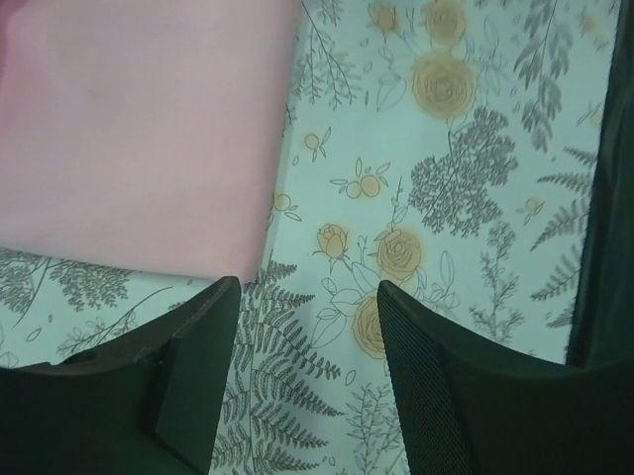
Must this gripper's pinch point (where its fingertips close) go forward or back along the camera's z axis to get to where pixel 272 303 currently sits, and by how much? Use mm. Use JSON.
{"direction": "forward", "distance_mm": 64}

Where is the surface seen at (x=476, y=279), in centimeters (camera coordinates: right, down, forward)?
(9.9, 2.3, 22.9)

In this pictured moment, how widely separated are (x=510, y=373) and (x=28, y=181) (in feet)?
0.770

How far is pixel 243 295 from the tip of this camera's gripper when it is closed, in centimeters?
7.3

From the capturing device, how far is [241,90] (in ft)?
0.718

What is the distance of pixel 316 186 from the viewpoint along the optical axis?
221mm

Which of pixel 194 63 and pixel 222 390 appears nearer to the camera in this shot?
pixel 222 390

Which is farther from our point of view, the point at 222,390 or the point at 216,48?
the point at 216,48

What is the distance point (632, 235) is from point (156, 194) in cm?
29.0

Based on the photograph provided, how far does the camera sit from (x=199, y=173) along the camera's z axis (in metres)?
0.213

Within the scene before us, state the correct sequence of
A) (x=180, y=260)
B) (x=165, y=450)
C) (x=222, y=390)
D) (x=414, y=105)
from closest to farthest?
(x=165, y=450) → (x=222, y=390) → (x=180, y=260) → (x=414, y=105)

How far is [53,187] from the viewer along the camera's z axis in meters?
0.204

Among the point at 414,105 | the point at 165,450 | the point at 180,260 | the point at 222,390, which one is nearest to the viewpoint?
the point at 165,450

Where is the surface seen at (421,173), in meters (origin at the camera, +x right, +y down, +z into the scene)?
(0.066, -0.040, 0.229)

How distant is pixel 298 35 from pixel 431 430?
0.218 metres

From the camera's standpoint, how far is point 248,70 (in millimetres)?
220

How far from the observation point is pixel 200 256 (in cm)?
21.0

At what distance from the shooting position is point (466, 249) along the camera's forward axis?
0.752 ft

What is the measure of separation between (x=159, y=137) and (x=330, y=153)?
0.311ft

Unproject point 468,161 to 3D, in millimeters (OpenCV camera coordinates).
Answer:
(96, -48, 233)

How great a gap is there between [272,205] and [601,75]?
228 mm

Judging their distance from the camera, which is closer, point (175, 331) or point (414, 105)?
point (175, 331)

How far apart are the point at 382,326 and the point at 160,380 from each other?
8.4 cm

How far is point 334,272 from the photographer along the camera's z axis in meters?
0.219

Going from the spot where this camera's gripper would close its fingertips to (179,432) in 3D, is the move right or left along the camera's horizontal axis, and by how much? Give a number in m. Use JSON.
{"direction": "left", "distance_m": 0.027}

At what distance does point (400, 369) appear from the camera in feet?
0.359

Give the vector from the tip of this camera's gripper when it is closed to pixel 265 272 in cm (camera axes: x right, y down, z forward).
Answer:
(-2.2, -0.1, 6.5)
